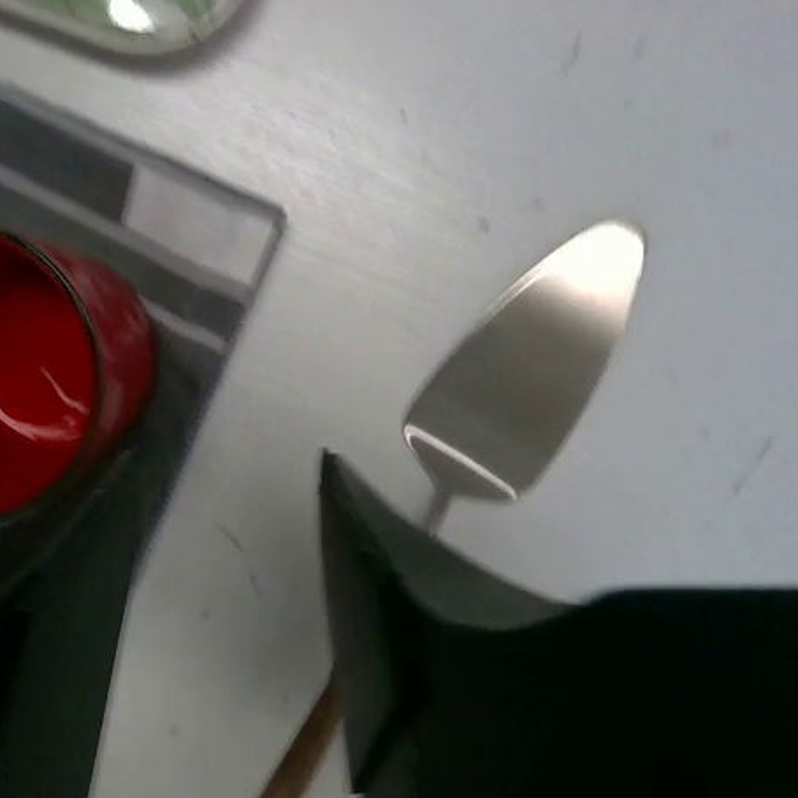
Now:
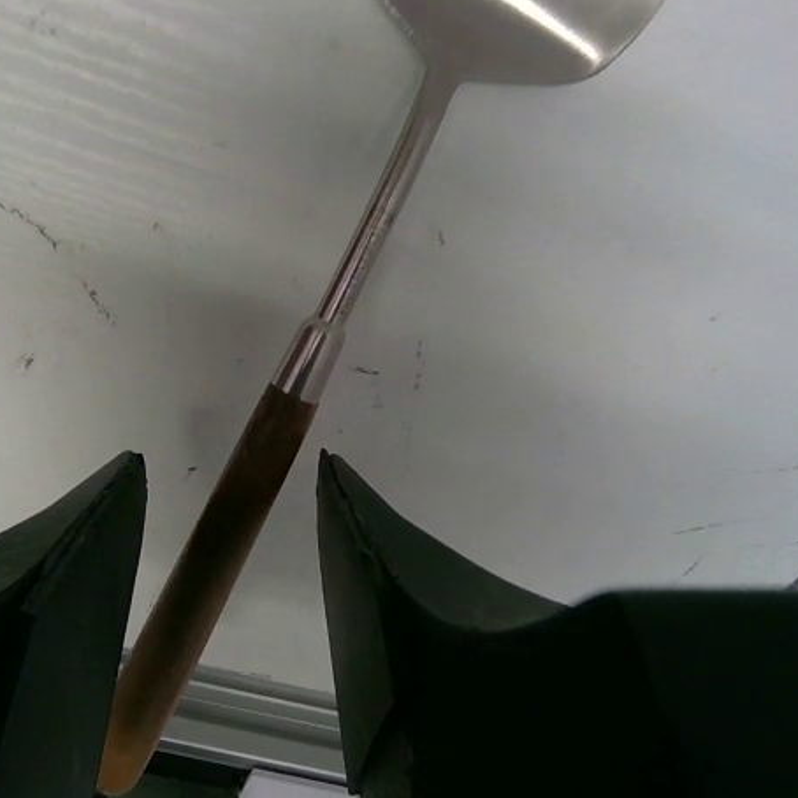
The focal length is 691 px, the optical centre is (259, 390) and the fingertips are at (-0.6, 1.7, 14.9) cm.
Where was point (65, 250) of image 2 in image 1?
[244, 554]
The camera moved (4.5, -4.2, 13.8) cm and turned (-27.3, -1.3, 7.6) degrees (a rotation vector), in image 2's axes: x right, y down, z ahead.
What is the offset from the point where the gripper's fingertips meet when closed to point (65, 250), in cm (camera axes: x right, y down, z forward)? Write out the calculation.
In image 1: (244, 554)
Lens distortion: small
With the camera's turn undone = (244, 554) rotated by (27.3, 1.3, -7.6) degrees = (260, 219)
Disparity in x = 260 − 65 = 195 px
Pixels from centre = 260 − 259 = 1 px
Depth = (focal length × move right − pixels from centre × move ahead) ÷ disparity = (691 × 4.5 − 1 × 13.8) ÷ 195 = (3109.5 − 13.8) ÷ 195 = 3095.7 ÷ 195 = 15.9 cm
Right of the camera = (x − centre x) × depth ÷ focal length = (65 − 259) × 15.9 ÷ 691 = -4.5 cm
Down from the camera = (y − centre y) × depth ÷ focal length = (250 − 390) × 15.9 ÷ 691 = -3.2 cm
From the fingertips = (right, down, depth) − fingertips = (-4.5, -3.2, 15.9) − (-0.6, 1.7, 14.9) = (-3.9, -4.9, 1.0) cm
Between the fingers? no
